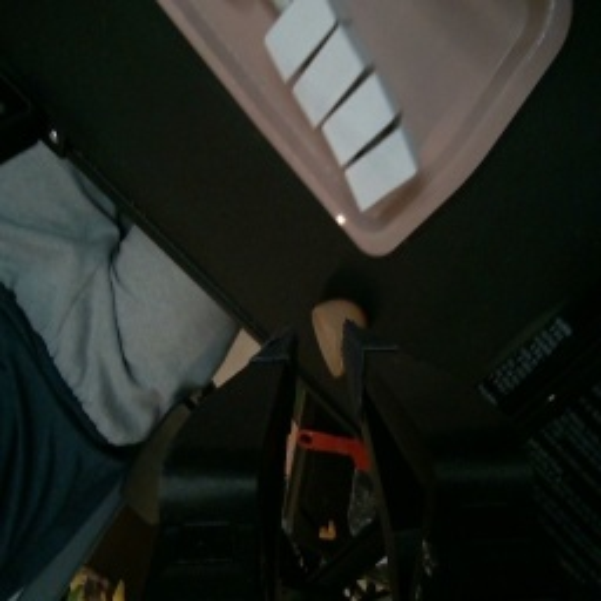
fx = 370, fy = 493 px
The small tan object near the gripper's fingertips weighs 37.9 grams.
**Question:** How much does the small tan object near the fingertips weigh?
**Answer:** It weighs 37.9 grams.

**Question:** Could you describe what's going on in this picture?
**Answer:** A dark gripper reaches over a black surface towards a small tan, rounded object lying between its fingertips. Beyond it is a pale pink tray holding a row of white blocks. Grey and dark blue fabric can be seen off to the left, and the scene is dimly lit.

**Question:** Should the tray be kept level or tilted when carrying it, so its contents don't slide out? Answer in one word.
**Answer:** Level

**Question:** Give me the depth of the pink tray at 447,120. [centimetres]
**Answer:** 23.4

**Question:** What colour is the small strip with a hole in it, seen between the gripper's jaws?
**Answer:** Orange-red

